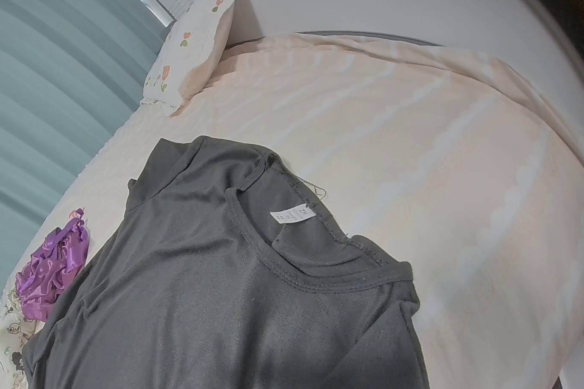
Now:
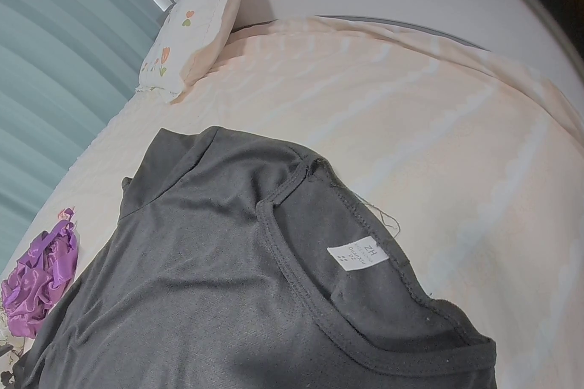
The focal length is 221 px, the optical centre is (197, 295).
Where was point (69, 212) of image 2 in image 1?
[80, 212]
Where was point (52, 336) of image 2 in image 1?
[64, 313]
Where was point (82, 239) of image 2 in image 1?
[92, 233]
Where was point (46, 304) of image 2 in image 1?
[58, 289]
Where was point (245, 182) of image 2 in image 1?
[221, 176]
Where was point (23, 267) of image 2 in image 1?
[37, 259]
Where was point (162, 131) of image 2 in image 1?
[162, 140]
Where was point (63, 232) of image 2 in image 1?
[75, 229]
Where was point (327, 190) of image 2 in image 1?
[279, 176]
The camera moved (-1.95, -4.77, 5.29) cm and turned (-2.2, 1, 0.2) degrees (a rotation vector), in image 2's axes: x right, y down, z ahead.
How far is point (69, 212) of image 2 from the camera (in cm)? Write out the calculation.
Same point in image 1: (80, 212)
Lens distortion: too large to triangulate
Depth: about 52.0 cm
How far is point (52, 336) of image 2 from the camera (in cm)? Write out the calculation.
Same point in image 1: (64, 313)
Lens distortion: too large to triangulate
Depth: about 33.0 cm
